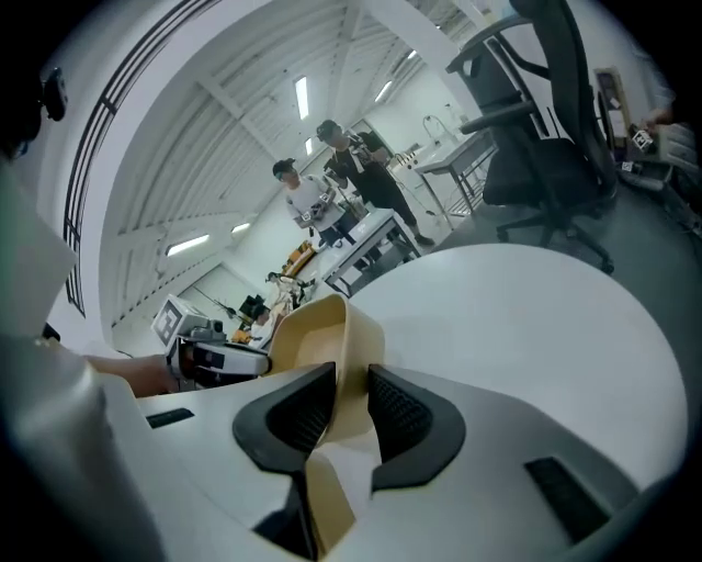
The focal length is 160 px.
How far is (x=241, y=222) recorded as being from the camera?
4.455m

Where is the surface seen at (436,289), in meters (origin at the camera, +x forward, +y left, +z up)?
(0.197, -0.107, -0.004)

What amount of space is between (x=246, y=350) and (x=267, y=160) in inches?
179.09

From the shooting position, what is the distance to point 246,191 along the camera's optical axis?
343.9 cm

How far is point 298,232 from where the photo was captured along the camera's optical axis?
560.5cm

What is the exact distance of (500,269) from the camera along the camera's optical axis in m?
0.139

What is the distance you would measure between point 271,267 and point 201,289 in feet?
8.466

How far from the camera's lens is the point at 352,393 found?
0.105 meters

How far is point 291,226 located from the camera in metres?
5.447

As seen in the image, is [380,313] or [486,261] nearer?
[486,261]

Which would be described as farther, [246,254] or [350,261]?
[246,254]

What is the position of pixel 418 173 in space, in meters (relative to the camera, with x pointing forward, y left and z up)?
(1.323, -0.628, 1.051)

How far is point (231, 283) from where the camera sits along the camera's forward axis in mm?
4729

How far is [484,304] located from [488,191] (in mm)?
701

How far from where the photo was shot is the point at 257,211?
482.2 cm

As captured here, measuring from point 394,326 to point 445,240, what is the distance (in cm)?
130.2

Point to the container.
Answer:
(319, 328)

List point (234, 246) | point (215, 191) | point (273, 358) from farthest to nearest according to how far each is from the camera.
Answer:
point (234, 246)
point (215, 191)
point (273, 358)
